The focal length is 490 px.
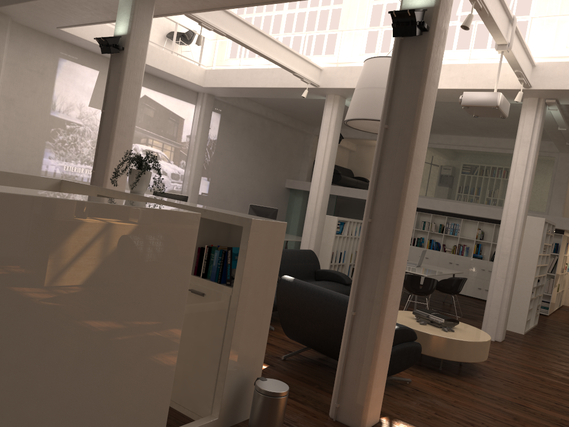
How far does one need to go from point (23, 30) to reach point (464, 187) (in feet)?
45.5

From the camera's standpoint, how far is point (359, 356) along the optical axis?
491 centimetres

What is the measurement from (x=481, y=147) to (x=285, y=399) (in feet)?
47.8

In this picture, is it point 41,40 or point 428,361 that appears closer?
point 428,361

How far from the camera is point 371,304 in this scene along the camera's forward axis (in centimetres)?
488

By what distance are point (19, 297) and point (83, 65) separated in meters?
11.1

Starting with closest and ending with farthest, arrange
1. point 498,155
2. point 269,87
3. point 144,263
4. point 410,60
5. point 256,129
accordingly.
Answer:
point 144,263, point 410,60, point 269,87, point 498,155, point 256,129

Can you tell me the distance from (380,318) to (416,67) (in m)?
2.47

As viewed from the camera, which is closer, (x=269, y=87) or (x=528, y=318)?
(x=528, y=318)

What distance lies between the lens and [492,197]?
16502 millimetres

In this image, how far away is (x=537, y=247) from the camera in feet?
37.0

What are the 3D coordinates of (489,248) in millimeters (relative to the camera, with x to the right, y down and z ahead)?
(6735, 1139, 16163)

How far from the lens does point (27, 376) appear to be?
285 centimetres

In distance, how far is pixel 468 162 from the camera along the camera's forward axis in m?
17.0

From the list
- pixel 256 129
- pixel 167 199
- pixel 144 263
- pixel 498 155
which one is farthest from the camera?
pixel 256 129

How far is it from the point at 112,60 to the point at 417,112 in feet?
16.7

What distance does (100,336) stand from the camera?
322 centimetres

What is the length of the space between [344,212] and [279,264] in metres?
19.4

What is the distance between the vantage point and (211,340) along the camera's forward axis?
4.45m

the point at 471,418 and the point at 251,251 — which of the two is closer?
the point at 251,251

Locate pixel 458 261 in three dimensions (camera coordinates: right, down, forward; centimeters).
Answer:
(578, 158, 1634)

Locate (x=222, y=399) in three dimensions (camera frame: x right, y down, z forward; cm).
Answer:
(-55, 164, 435)

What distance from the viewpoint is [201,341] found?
178 inches
